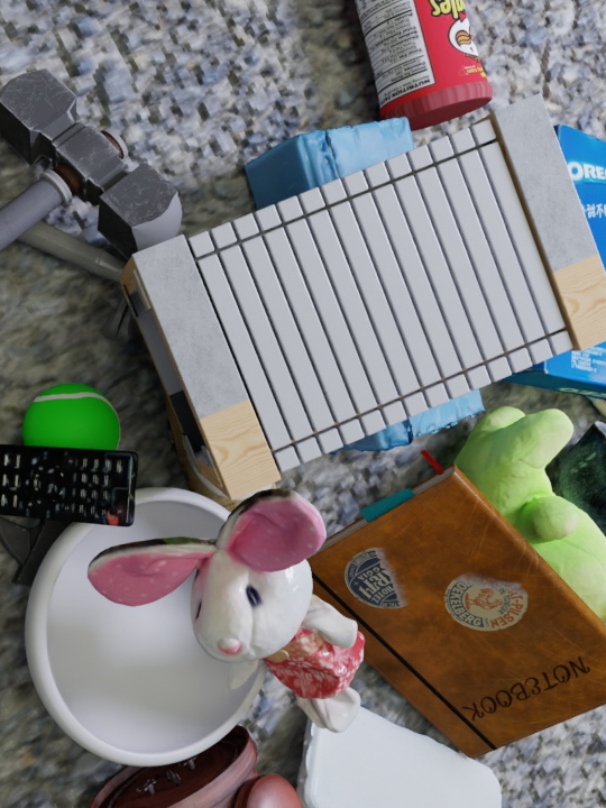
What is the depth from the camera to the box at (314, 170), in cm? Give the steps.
Edges: (320, 131), (406, 445)
Real size across the line of sight ~ 24.3 cm
Size in the image = sqrt((406 - 320)**2 + (445 - 131)**2) = 326 px
Focal length ~ 1030 px
Depth = focal length * real size / size in the image = 1030 * 24.3 / 326 = 76.8 cm
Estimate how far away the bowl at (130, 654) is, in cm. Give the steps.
Edges: (149, 487), (149, 766)
Real size across the line of sight ~ 18.6 cm
Size in the image = 766 - 487 = 279 px
Depth = focal length * real size / size in the image = 1030 * 18.6 / 279 = 68.7 cm
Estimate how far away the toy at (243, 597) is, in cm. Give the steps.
Edges: (101, 551), (350, 724)
Real size across the line of sight ~ 18.6 cm
Size in the image = sqrt((350 - 101)**2 + (724 - 551)**2) = 303 px
Depth = focal length * real size / size in the image = 1030 * 18.6 / 303 = 63.2 cm
